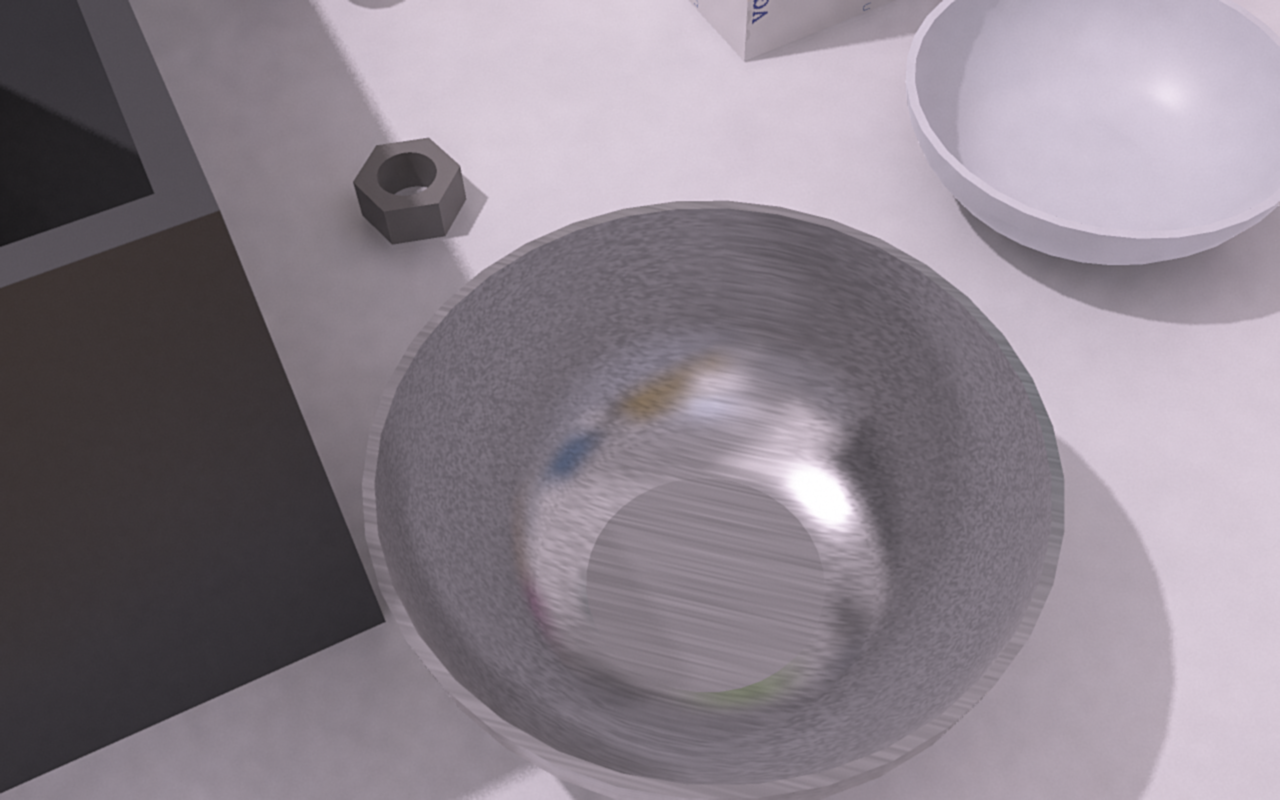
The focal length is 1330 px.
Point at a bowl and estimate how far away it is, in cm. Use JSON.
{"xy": [1101, 121], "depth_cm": 48.3}
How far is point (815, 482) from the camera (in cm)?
39.4
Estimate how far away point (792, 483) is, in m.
0.40
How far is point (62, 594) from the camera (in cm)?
30.1
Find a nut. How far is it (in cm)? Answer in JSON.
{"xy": [405, 173], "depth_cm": 47.0}
